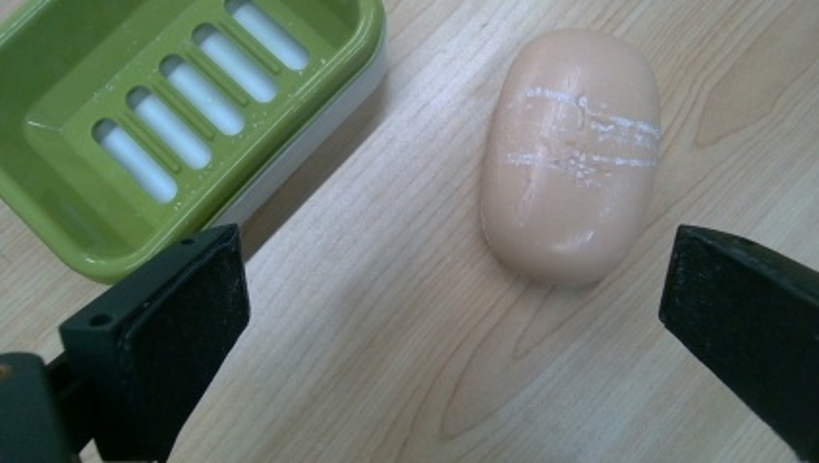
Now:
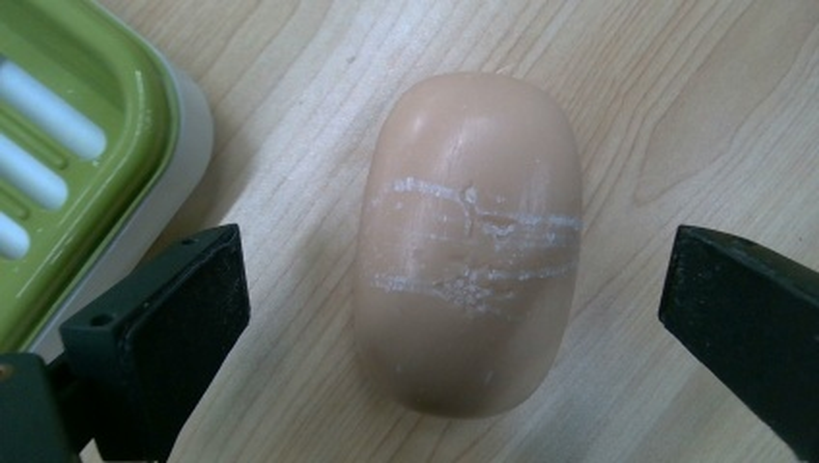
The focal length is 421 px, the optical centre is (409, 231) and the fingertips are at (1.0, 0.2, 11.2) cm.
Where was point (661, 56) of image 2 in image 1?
[716, 40]
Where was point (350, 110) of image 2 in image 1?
[480, 60]
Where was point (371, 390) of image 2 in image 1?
[481, 270]
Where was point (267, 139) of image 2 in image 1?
[417, 74]
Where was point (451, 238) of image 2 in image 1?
[568, 129]
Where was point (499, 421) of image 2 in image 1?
[585, 305]
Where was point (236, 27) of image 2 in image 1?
out of view
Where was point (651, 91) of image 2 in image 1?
[709, 64]
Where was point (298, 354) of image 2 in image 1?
[424, 235]
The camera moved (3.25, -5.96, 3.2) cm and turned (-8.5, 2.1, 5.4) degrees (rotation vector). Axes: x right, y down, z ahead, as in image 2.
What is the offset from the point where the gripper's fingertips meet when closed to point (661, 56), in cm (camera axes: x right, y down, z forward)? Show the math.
Same point in image 1: (716, 40)
Lens distortion: small
Without the rotation = (716, 40) rotated by (8.5, -2.1, -5.4) degrees = (695, -65)
Disparity in y = -65 - 56 = -121 px
Pixels from centre = -65 - 231 = -296 px
Depth = (focal length · move down - pixels from centre · move ahead) / disparity = (421 · (-5.96) - (-296) · 3.2) / (-121) = (-2509.16 - (-947.2)) / (-121) = -1561.96 / (-121) = 12.9 cm
Right of the camera = (x - centre x) · depth / focal length = (661 - 409) · 12.9 / 421 = 7.7 cm
Down from the camera = (y - centre y) · depth / focal length = (56 - 231) · 12.9 / 421 = -5.4 cm
Offset = (right, down, depth) - fingertips = (7.7, -5.4, 12.9) - (1.0, 0.2, 11.2) = (6.7, -5.6, 1.7) cm
Between the fingers? no
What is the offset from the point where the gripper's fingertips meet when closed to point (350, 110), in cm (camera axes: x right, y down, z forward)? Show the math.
Same point in image 1: (480, 60)
Lens distortion: small
Without the rotation = (480, 60) rotated by (8.5, -2.1, -5.4) degrees = (448, -23)
Disparity in y = -23 - 110 = -133 px
Pixels from centre = -23 - 231 = -254 px
Depth = (focal length · move down - pixels from centre · move ahead) / disparity = (421 · (-5.96) - (-254) · 3.2) / (-133) = (-2509.16 - (-812.8)) / (-133) = -1696.36 / (-133) = 12.8 cm
Right of the camera = (x - centre x) · depth / focal length = (350 - 409) · 12.8 / 421 = -1.8 cm
Down from the camera = (y - centre y) · depth / focal length = (110 - 231) · 12.8 / 421 = -3.7 cm
Offset = (right, down, depth) - fingertips = (-1.8, -3.7, 12.8) - (1.0, 0.2, 11.2) = (-2.8, -3.9, 1.6) cm
Between the fingers? no
